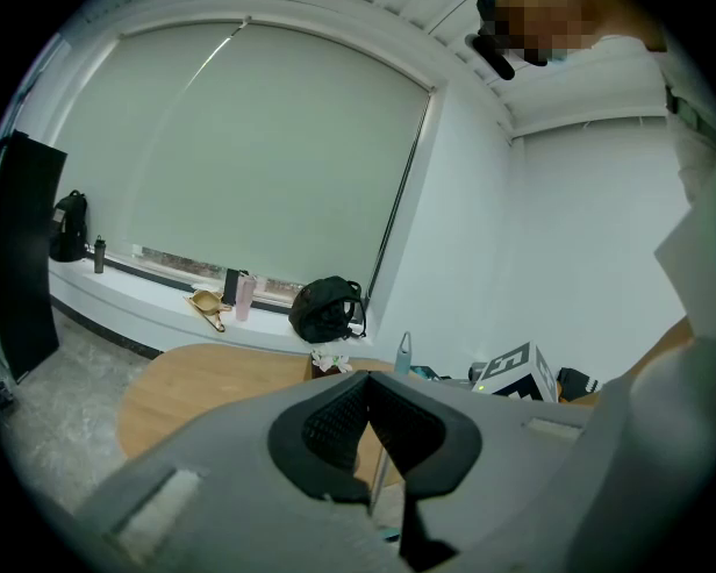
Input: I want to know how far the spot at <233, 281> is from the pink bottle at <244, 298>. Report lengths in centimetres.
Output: 20.8
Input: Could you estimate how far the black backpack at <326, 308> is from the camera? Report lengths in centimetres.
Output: 87.4
